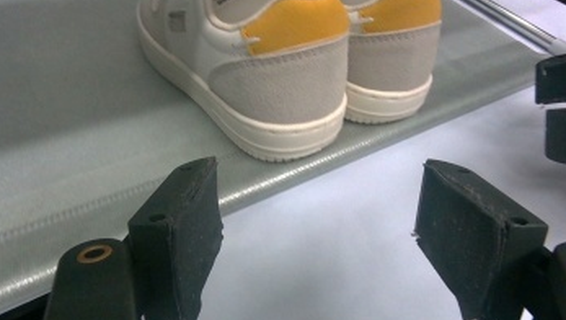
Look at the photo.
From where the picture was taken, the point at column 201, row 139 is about 0.18 m away.
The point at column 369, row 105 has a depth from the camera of 0.19 m.
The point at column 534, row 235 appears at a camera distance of 0.07 m.
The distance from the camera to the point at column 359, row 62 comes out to 0.17 m.
